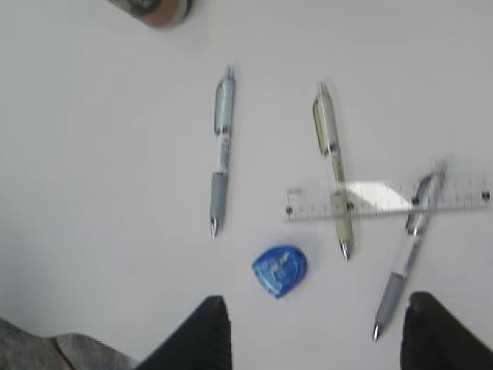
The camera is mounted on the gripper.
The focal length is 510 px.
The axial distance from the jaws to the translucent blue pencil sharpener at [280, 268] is 24.6 cm.
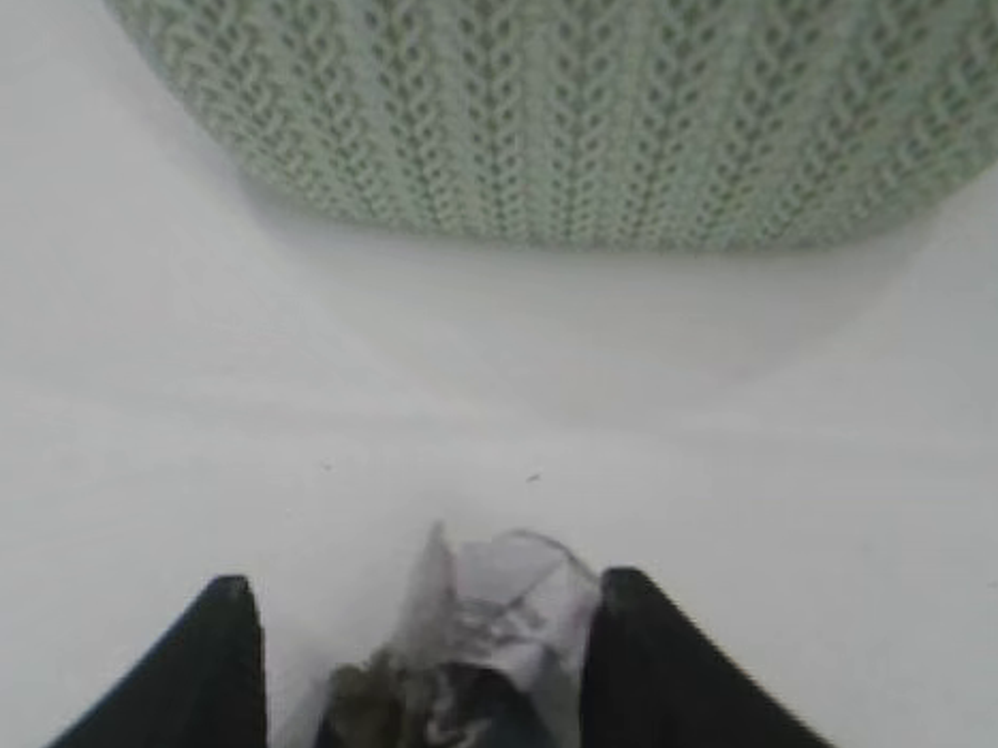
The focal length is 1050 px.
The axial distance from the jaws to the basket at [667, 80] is 2.0 cm.
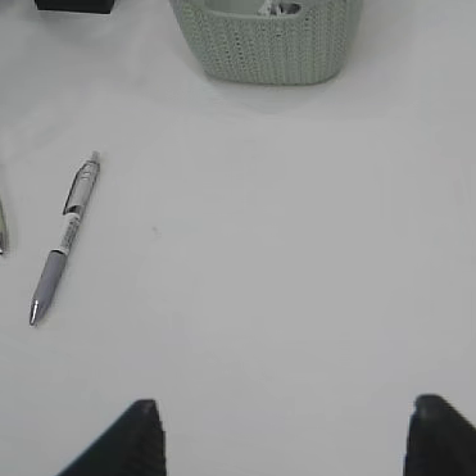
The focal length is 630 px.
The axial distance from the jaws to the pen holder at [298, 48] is 41.0 cm.
